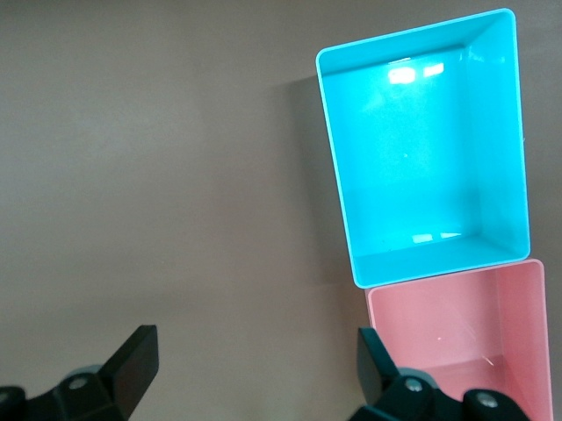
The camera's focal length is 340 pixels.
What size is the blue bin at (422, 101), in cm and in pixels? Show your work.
Actual size ~ 31.8 cm
Opposite edges: (413, 29), (455, 270)
Size in pixels = sqrt((455 - 413)**2 + (270 - 29)**2) = 245 px
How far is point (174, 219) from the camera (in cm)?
56.2
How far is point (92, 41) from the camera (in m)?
0.51
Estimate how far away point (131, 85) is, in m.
0.53
